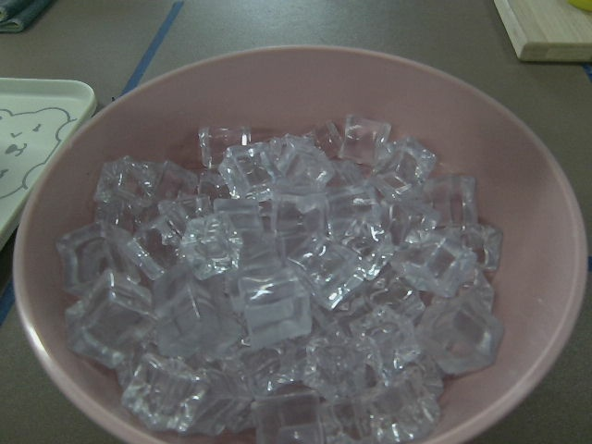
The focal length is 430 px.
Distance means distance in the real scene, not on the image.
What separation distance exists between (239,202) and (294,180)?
0.099 feet

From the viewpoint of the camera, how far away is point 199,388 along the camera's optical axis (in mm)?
148

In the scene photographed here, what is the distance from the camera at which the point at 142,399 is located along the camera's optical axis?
5.63 inches

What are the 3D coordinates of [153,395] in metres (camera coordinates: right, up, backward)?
(-0.048, -0.057, -0.144)

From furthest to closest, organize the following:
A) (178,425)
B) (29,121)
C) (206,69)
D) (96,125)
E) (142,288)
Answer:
1. (29,121)
2. (206,69)
3. (96,125)
4. (142,288)
5. (178,425)

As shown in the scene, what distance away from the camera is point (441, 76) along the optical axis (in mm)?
207

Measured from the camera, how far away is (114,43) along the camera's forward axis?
43.0 cm

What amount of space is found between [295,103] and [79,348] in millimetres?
162

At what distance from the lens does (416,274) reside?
18.1cm

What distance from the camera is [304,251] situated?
0.19 m

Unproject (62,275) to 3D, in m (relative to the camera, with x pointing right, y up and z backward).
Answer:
(-0.088, -0.019, -0.163)

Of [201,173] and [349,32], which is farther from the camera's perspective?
[349,32]

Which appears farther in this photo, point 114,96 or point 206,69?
point 114,96

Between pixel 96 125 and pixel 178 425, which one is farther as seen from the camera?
pixel 96 125

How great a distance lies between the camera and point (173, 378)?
0.480 feet

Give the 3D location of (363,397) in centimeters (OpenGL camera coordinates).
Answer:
(2.4, -6.2, -15.5)

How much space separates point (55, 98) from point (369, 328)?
0.34m

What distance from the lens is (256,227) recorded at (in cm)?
19.0

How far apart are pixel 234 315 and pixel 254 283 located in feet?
0.05

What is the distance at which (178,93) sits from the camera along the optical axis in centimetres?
21.8

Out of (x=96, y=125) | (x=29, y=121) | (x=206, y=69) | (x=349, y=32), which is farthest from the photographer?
(x=349, y=32)

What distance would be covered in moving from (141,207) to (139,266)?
0.03 metres

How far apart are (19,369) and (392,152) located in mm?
221
